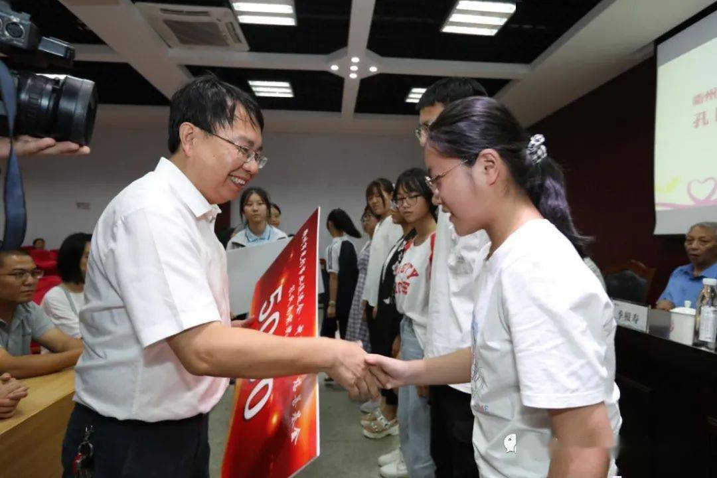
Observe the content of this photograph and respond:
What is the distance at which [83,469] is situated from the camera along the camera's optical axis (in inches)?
36.9

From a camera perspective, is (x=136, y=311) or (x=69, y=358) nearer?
(x=136, y=311)

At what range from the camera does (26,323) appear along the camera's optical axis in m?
2.01

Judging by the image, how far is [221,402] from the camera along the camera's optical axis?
11.0 ft

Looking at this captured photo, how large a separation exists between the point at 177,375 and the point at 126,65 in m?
5.30

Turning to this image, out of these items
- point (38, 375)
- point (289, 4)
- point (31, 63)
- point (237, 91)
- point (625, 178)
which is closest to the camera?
point (31, 63)

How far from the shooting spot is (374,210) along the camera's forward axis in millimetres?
3523

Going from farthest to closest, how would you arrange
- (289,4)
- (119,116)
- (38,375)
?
1. (119,116)
2. (289,4)
3. (38,375)

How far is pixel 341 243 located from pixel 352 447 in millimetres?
1656

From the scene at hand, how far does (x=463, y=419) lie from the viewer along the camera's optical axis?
1.42 m

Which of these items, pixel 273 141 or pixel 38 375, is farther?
pixel 273 141

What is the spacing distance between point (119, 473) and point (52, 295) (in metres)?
1.84

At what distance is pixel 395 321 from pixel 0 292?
175 centimetres

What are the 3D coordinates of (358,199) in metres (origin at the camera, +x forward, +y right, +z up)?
(8.49, -0.01, 0.69)

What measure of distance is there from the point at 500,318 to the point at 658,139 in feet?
13.1

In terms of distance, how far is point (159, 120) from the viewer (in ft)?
25.1

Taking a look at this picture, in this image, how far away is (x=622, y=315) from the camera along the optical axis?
6.99ft

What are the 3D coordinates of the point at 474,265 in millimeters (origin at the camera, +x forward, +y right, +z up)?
(1398, 335, -78)

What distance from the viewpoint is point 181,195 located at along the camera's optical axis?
985mm

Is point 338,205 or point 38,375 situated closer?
point 38,375

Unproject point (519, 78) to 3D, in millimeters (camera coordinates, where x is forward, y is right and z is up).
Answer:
(5078, 1691, 1684)

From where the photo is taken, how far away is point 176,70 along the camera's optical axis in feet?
16.7

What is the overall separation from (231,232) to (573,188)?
4118 mm
